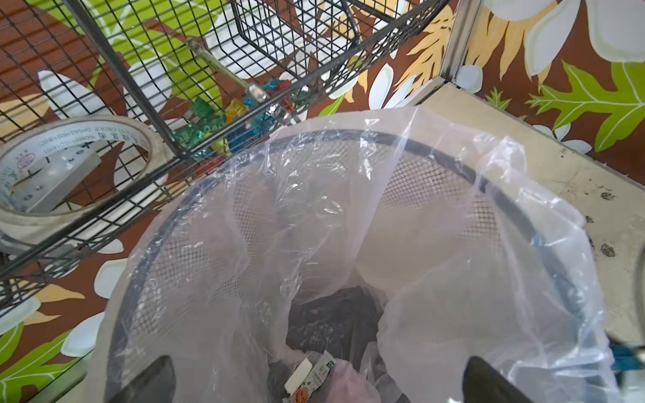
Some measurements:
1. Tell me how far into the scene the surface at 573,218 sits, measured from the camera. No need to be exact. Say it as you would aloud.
One hundred fifty-three millimetres
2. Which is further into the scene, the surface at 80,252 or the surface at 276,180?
The surface at 276,180
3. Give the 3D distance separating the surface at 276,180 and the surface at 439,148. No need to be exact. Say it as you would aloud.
One hundred twelve millimetres
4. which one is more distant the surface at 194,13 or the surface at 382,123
The surface at 194,13
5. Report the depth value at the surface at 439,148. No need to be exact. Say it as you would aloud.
One hundred eighty-seven millimetres
